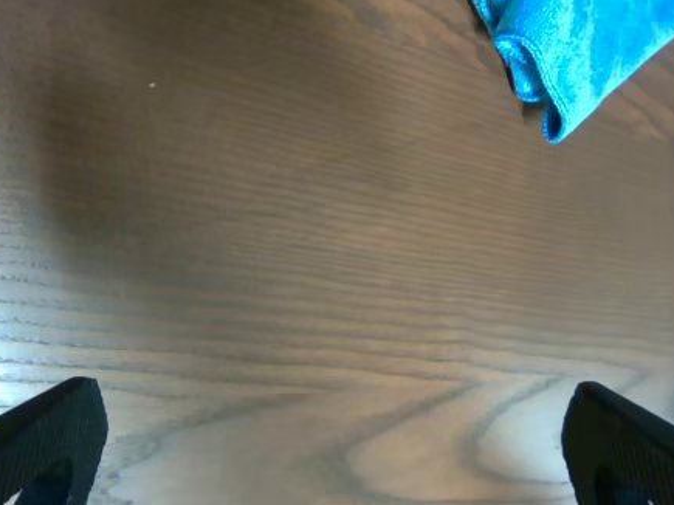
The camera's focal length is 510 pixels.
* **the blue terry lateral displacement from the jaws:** Right by 15 cm.
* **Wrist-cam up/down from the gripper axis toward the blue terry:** Up.
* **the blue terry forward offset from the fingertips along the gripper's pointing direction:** 25 cm.
